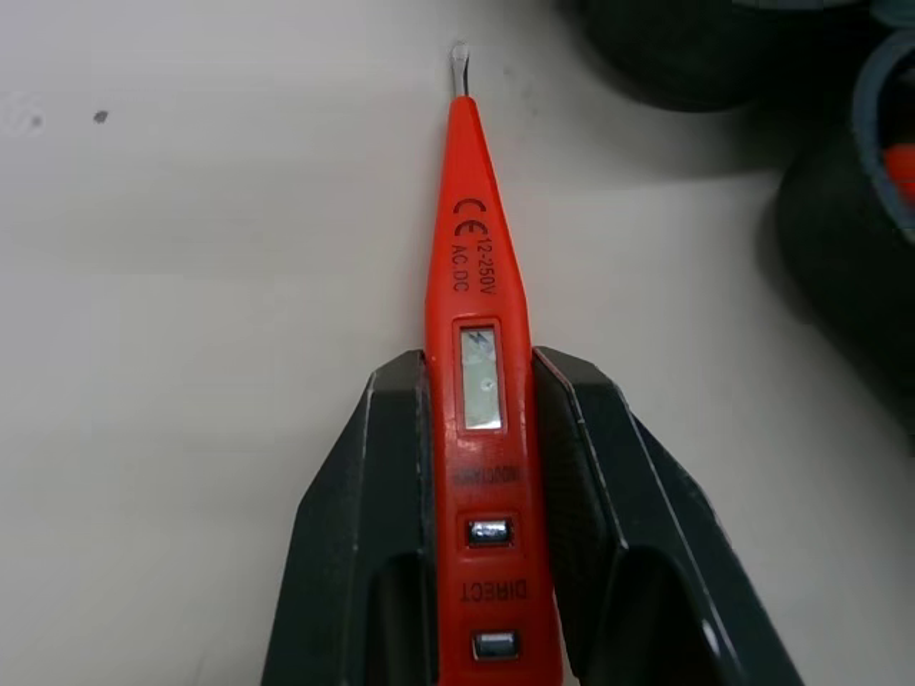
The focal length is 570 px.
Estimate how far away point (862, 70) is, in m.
0.089
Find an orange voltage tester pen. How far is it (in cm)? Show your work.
Pixel: (476, 299)
Opposite edges: (425, 370), (532, 366)
Span in pixels = √((532 - 425)² + (370 - 366)²) = 107 px
True span ≈ 1.7 cm
Depth = focal length · true span / span in pixels = 570 · 1.7 / 107 = 9.1 cm
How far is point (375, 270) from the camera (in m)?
0.109
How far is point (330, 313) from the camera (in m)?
0.106
